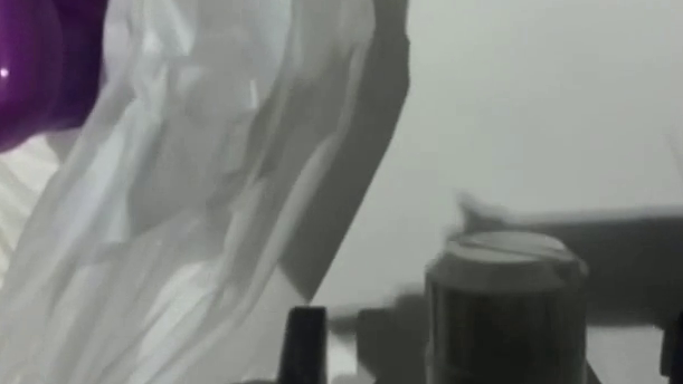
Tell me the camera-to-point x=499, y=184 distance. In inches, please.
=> 7.0
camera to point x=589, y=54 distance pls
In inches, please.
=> 6.5
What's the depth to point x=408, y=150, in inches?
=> 7.3
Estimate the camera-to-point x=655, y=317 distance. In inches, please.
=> 6.7
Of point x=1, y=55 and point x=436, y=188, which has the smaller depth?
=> point x=1, y=55
